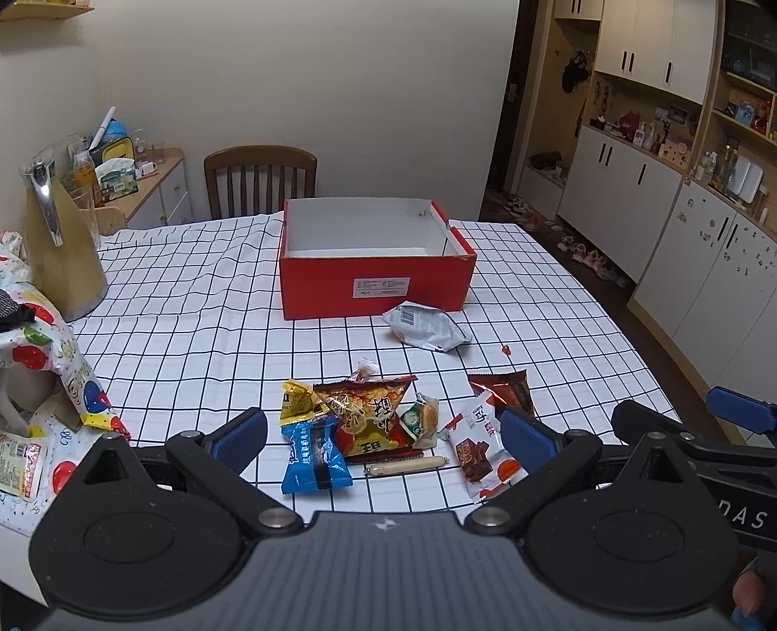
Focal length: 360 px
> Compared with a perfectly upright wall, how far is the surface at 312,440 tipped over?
Approx. 88 degrees
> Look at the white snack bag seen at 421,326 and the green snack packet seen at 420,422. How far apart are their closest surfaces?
Approx. 10.5 centimeters
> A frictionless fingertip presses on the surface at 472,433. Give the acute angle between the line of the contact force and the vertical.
Approx. 48 degrees
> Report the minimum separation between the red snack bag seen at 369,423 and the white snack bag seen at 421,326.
Approx. 13.0 centimeters
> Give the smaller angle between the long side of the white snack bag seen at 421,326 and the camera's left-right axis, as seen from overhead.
Approx. 12 degrees
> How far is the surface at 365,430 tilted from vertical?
Approx. 28 degrees
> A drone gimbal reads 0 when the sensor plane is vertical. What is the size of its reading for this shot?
Approx. 40 degrees
